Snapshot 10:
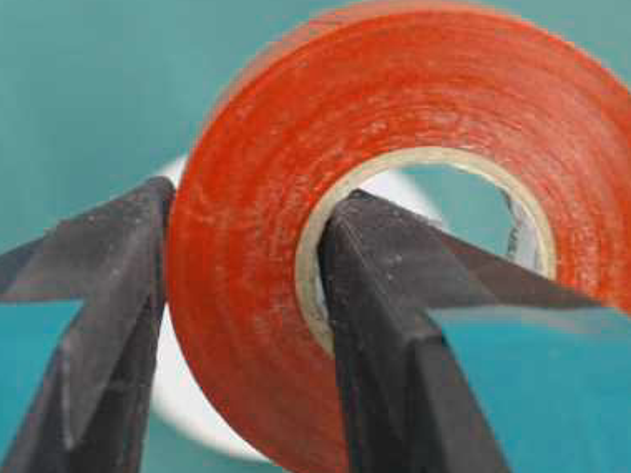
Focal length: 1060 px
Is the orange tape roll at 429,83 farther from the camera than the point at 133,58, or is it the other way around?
It's the point at 133,58.
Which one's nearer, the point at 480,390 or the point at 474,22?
Pretty sure it's the point at 480,390.
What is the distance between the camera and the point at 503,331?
It's roughly 3.5 inches from the lens.
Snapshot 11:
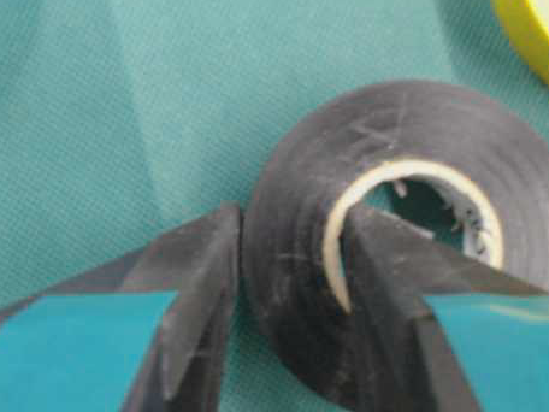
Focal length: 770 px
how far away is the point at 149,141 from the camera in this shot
Close to 6.9 inches.
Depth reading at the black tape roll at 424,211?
6.7 inches, roughly.
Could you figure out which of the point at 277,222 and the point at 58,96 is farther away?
The point at 58,96, it's more distant.
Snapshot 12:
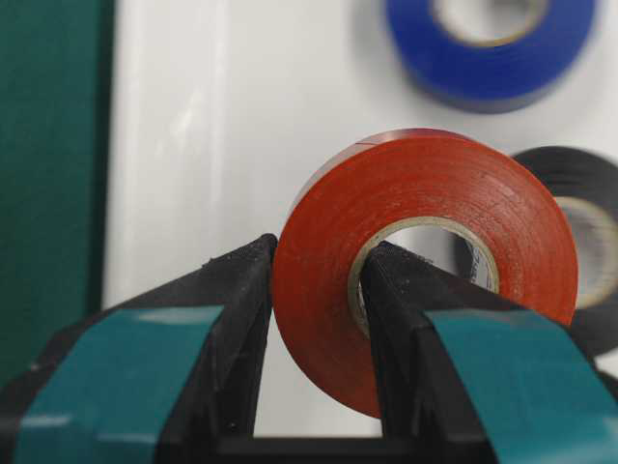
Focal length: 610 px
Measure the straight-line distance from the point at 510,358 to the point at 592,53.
The distance is about 7.0 inches.
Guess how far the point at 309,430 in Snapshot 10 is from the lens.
5.5 inches or so.
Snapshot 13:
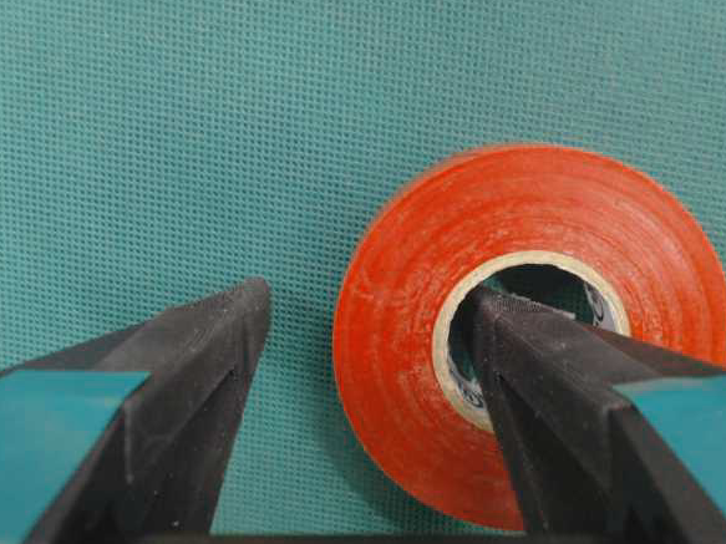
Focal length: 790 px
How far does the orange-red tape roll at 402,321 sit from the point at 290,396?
Around 1.6 inches.
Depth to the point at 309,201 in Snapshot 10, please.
Roughly 5.2 inches from the viewpoint.
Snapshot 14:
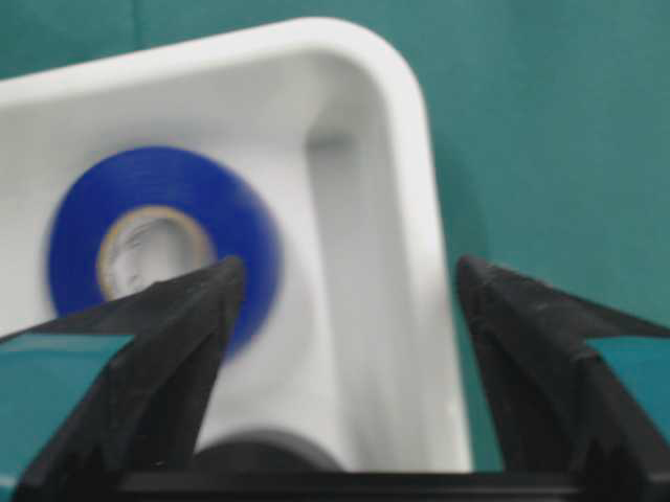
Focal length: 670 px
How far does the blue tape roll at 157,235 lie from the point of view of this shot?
Somewhere near 9.1 inches.
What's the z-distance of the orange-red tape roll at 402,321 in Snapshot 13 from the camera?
It's about 5.6 inches away.
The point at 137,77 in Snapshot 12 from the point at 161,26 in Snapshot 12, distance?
0.9 inches or so.
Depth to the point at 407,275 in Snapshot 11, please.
About 4.1 inches from the camera.
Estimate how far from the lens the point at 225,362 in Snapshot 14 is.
8.8 inches.
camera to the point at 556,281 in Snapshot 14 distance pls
8.2 inches.
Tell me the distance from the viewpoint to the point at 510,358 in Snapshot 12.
Close to 3.1 inches.
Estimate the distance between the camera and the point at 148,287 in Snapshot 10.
5.5 inches.
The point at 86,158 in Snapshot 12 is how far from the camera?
Maybe 10.5 inches.
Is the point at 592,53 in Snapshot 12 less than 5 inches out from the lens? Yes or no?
No
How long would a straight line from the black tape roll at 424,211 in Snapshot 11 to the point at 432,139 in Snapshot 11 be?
Roughly 1.1 inches in a straight line.
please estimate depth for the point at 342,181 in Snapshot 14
About 8.8 inches.
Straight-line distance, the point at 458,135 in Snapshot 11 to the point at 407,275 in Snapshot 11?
I'd say 2.0 inches.
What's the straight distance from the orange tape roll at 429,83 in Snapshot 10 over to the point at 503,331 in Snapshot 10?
1.8 inches
